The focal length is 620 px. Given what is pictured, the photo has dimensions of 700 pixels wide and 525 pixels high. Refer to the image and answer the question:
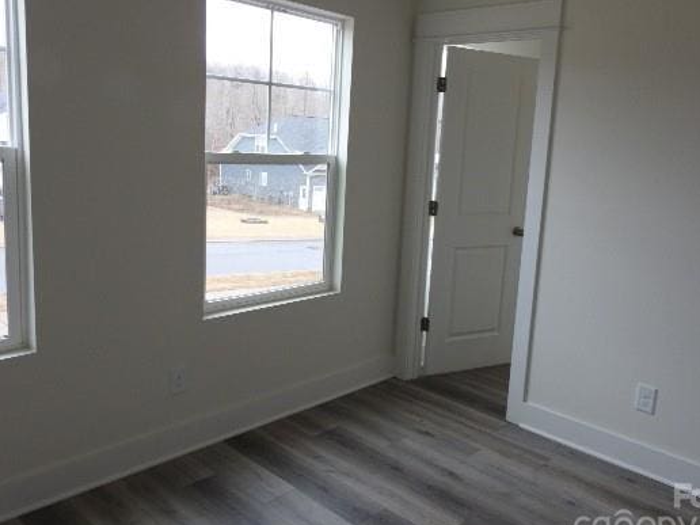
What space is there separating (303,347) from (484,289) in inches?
51.7

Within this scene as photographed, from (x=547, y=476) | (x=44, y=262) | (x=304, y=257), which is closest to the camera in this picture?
(x=44, y=262)

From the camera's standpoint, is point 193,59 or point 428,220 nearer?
point 193,59

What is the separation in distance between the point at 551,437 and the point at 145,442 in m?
1.94

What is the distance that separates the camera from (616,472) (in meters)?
2.81

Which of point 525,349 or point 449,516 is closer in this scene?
point 449,516

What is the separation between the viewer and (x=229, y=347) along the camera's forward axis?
2.97 m

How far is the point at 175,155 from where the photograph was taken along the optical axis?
2.59 m

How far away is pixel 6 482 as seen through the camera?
232 cm

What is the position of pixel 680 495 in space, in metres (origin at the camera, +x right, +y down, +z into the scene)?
(1.43, 1.01, 2.64)

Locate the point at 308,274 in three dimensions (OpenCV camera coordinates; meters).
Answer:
(-0.22, 0.06, 3.37)

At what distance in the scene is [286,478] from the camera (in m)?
2.68

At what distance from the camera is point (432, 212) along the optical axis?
3.63 meters

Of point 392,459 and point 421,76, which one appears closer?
point 392,459

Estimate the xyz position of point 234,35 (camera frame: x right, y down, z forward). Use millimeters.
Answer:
(-520, -1019, 2765)

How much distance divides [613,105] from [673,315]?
980mm

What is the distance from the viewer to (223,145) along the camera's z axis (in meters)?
2.82

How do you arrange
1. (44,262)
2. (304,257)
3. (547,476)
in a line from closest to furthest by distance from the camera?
(44,262) → (547,476) → (304,257)

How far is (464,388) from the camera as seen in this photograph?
3.72 meters

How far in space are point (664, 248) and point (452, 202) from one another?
1.30m

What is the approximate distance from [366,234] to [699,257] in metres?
1.69

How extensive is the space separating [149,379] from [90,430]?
30 cm

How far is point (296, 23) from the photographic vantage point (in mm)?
3006
